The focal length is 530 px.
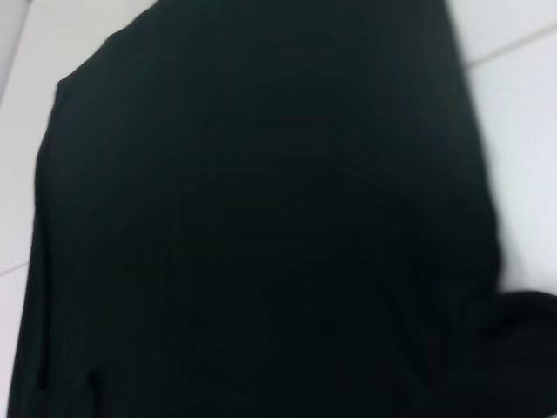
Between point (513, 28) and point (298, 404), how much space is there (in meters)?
0.24

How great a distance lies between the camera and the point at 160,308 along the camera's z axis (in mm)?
410

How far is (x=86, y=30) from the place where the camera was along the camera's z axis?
2.424 feet

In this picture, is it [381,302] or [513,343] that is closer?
[513,343]

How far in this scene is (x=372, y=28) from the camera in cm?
37.3

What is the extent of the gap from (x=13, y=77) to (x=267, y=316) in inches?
30.15

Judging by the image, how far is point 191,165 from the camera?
457mm

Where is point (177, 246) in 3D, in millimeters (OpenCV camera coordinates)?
(-86, 29, 427)

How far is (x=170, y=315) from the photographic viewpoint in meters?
0.40

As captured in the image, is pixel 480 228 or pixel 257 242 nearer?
pixel 480 228

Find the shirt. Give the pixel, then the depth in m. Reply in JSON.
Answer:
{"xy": [262, 219], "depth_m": 0.374}

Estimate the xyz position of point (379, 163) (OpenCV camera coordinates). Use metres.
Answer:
(0.059, -0.029, 0.325)

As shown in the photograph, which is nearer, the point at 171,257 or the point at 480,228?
the point at 480,228

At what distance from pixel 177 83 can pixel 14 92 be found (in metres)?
0.47

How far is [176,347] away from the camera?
0.38m

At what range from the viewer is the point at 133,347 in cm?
41.3

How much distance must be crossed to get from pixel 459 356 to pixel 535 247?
0.06 m

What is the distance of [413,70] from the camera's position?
33.5 centimetres
